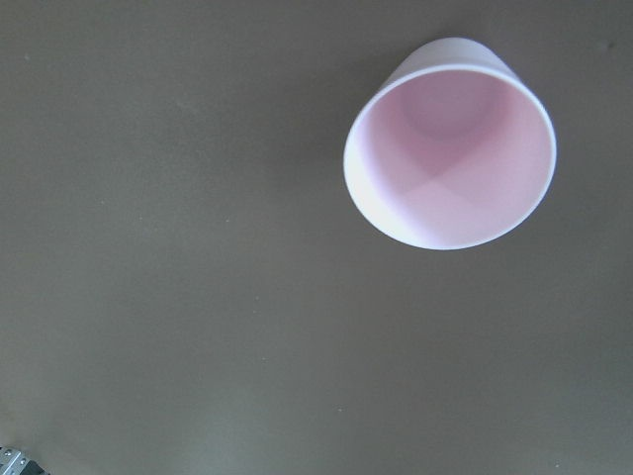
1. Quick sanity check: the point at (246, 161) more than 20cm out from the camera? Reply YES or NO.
YES
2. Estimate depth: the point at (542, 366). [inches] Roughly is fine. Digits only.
13
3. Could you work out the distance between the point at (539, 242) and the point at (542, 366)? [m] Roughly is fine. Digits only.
0.11
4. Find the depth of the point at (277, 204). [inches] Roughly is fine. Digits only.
12
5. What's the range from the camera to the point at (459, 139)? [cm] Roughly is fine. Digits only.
25
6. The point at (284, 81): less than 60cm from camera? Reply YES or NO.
YES
